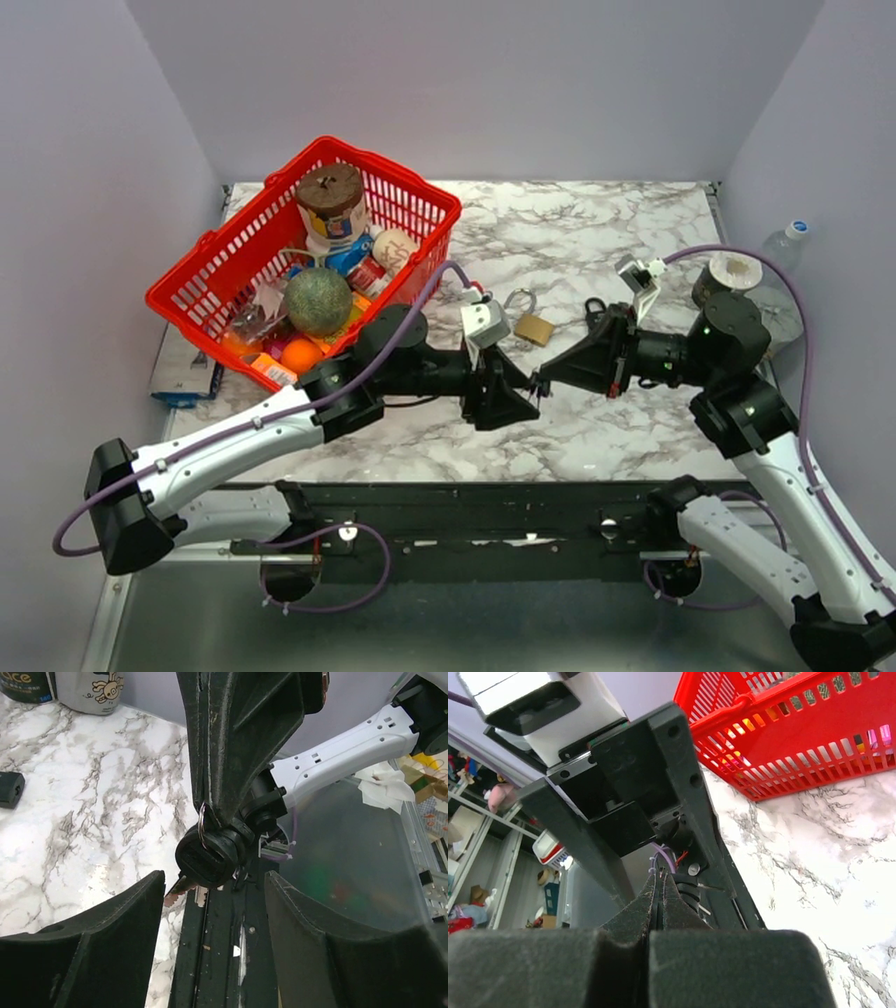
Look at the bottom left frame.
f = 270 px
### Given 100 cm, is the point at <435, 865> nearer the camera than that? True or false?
True.

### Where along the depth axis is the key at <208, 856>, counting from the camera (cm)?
11.5 cm.

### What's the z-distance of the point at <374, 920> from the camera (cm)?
54.2 cm.

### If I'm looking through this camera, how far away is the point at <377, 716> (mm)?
376 mm.

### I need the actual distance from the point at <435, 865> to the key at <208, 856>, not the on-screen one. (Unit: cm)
80.6 cm.

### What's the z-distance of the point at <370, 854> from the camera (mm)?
634 mm.

